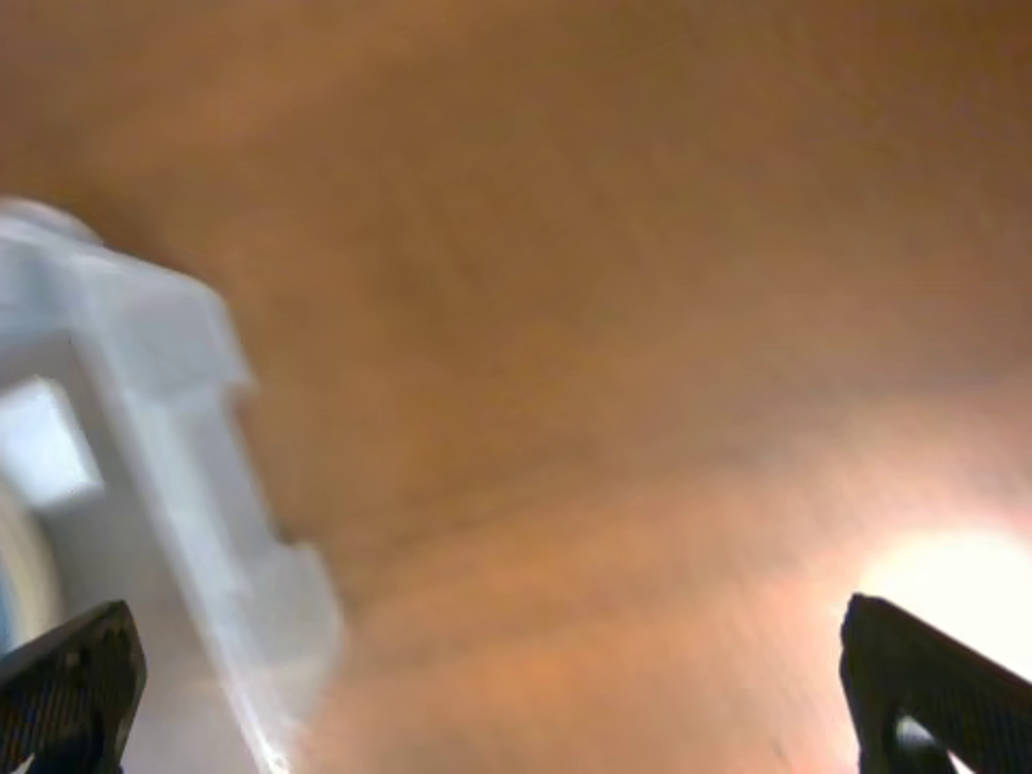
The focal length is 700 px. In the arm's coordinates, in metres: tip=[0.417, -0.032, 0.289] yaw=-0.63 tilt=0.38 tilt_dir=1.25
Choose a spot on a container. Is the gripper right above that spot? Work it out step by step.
Container: pixel (11, 347)
Spot straight below the gripper: (543, 414)
Gap right in the picture ~ -0.324 m
Gap up in the picture ~ 0.034 m
Picture right, in the arm's axes = (cos(yaw), sin(yaw)) = (cos(-0.63), sin(-0.63)) = (0.808, -0.589)
Picture up, in the arm's axes = (-sin(yaw), cos(yaw)) = (0.589, 0.808)
Move = gap right * picture right + gap up * picture up = -0.324 * (0.808, -0.589) + 0.034 * (0.589, 0.808) = (-0.242, 0.218) m
Goal = tip + move = (0.417, -0.032) + (-0.242, 0.218) = (0.175, 0.186) m
Length of the move = sqrt((-0.242)**2 + 0.218**2) = 0.326 m
Lined up (within 0.02 m)? 0.326 >= 0.02, so no
